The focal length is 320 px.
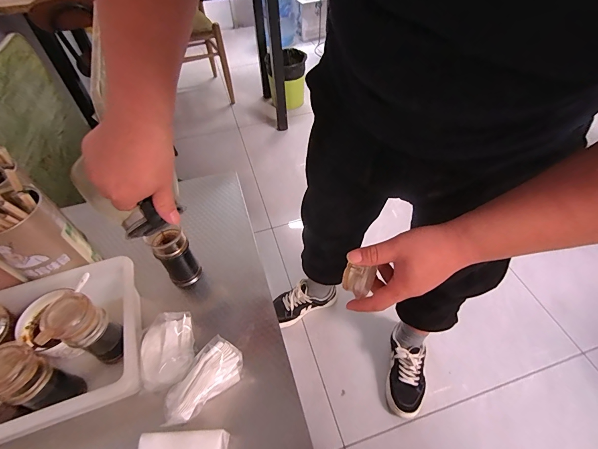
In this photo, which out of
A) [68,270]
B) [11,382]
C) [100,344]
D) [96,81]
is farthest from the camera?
[96,81]

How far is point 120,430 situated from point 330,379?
0.617 metres

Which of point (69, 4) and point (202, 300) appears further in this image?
point (69, 4)

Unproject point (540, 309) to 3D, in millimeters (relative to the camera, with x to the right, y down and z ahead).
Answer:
(812, 286, 1066)

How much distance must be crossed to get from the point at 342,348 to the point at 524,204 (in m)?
0.816

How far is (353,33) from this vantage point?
337mm

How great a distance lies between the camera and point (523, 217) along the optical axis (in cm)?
29.3

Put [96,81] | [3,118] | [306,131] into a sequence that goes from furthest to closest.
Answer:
[306,131] > [3,118] > [96,81]

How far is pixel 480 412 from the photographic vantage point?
881 mm

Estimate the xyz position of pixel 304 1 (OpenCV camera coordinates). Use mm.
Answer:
(37, -1647, 2334)

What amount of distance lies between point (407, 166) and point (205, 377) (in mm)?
409

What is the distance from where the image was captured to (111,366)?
492 millimetres

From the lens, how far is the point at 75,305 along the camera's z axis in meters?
0.432

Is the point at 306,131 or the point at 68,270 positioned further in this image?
the point at 306,131

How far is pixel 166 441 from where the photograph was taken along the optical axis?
38.6 centimetres

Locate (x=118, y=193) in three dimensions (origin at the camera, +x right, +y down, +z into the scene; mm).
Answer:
(-182, -32, 321)

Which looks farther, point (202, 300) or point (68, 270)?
point (202, 300)

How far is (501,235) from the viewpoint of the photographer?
0.992 ft

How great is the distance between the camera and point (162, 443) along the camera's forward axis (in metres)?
0.384

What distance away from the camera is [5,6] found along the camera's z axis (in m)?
1.098

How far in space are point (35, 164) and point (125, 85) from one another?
825mm

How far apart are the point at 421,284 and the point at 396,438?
706 mm

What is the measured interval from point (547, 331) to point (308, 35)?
7.830 feet
